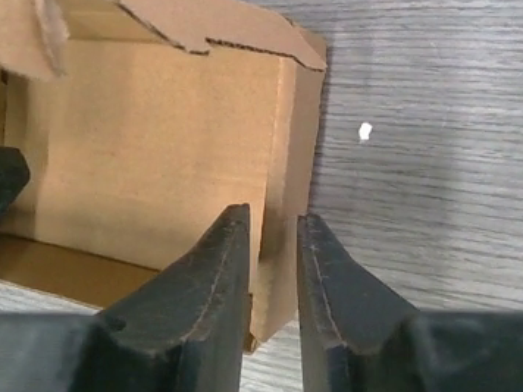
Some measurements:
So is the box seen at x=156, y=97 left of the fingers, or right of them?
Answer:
Left
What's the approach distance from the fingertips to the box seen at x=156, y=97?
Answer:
About 0.054 m
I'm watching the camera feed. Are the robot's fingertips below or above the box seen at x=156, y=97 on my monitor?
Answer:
Below
